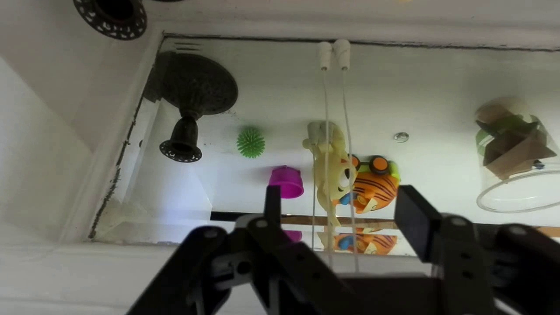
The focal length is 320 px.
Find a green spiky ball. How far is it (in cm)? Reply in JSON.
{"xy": [250, 142], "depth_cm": 41.5}
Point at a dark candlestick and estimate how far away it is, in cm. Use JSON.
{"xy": [201, 83], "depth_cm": 33.8}
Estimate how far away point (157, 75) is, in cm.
27.9
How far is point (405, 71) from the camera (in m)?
0.322
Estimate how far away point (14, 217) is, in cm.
16.2
